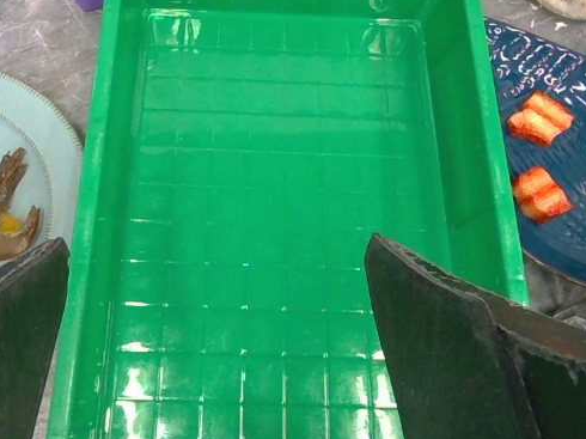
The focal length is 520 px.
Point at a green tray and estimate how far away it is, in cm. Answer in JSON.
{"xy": [295, 132], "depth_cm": 36.7}
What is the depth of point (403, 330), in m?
0.120
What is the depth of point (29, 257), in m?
0.122
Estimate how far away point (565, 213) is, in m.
0.341
